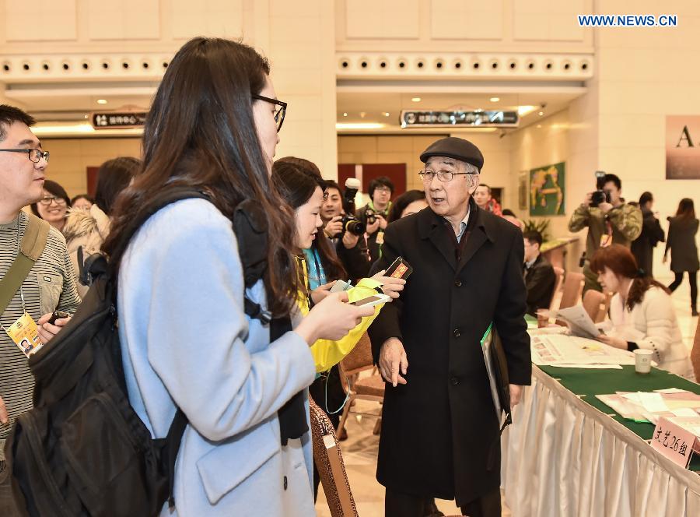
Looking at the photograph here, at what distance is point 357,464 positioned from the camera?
3.42m

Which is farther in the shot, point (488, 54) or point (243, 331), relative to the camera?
point (488, 54)

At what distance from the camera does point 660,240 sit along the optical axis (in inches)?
270

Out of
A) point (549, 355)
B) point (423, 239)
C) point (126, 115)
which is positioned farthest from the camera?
point (126, 115)

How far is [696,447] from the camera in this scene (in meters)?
1.54

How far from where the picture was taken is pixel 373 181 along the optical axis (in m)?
5.73

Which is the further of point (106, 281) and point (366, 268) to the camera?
point (366, 268)

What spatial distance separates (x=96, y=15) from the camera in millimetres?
8852

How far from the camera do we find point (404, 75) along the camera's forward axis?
919cm

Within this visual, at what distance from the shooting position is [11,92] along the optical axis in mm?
8969

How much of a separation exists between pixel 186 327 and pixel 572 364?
2.28 meters

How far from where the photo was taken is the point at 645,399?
199cm

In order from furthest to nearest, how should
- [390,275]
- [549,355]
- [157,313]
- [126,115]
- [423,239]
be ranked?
[126,115]
[549,355]
[423,239]
[390,275]
[157,313]

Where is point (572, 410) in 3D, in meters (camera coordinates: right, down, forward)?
(0.90, 0.61, 2.26)

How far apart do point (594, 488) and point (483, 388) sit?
1.82 feet

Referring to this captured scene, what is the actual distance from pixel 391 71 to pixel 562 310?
700cm

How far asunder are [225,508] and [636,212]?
6142mm

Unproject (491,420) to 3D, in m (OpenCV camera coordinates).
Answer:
(0.51, 0.59, 2.02)

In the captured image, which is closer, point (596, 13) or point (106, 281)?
point (106, 281)

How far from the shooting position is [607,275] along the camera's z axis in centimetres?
319

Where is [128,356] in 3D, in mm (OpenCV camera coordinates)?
(-356, 158, 900)

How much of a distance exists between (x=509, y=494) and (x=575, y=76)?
8.38 meters

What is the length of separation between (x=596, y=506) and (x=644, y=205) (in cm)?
659
